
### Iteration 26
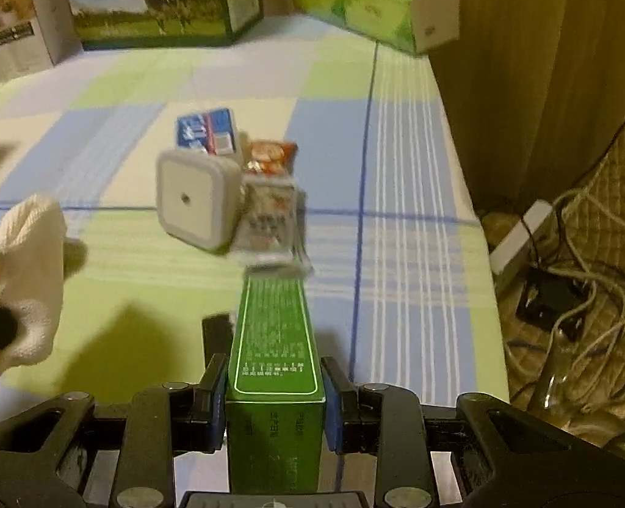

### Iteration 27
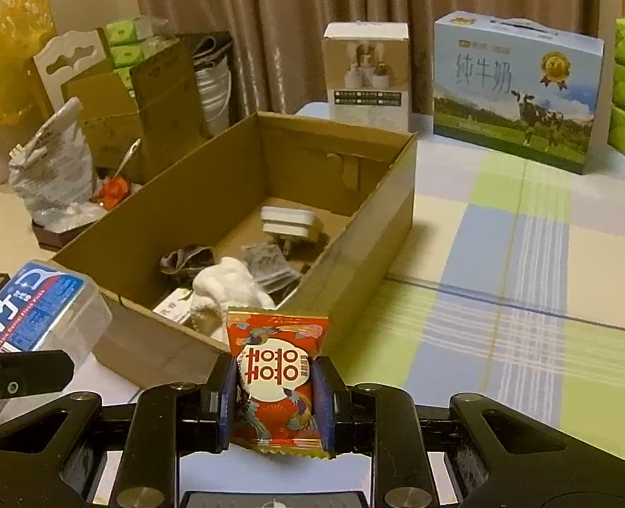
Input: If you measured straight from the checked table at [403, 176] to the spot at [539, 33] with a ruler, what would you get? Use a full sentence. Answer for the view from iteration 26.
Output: distance from the checked table at [403, 176] to the spot at [539, 33] is roughly 501mm
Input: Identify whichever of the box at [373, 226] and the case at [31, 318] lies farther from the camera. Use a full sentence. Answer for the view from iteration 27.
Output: Comparing the box at [373, 226] with the case at [31, 318], the object at greater depth is the box.
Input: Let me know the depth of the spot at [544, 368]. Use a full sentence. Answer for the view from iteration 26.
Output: The distance from the camera to the spot at [544, 368] is 442mm.
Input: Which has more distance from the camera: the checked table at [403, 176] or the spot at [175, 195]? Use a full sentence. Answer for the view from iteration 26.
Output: Comparing how far the spot at [175, 195] and the checked table at [403, 176] are from the camera, the farther is the checked table at [403, 176].
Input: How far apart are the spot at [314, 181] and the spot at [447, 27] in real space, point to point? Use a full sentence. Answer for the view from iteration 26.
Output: The estimated distance from the spot at [447, 27] to the spot at [314, 181] is 331mm.
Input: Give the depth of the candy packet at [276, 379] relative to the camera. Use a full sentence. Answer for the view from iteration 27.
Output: The distance between the lens and the candy packet at [276, 379] is 132mm.
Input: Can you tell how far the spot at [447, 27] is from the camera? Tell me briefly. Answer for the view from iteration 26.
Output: The spot at [447, 27] is at a depth of 526mm.
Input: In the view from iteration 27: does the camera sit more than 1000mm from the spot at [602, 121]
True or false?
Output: False.
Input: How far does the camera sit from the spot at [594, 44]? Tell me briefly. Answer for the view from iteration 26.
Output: The spot at [594, 44] is at a depth of 629mm.
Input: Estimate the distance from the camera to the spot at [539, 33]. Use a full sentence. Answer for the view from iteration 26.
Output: Looking through the camera, the spot at [539, 33] is about 630mm away.
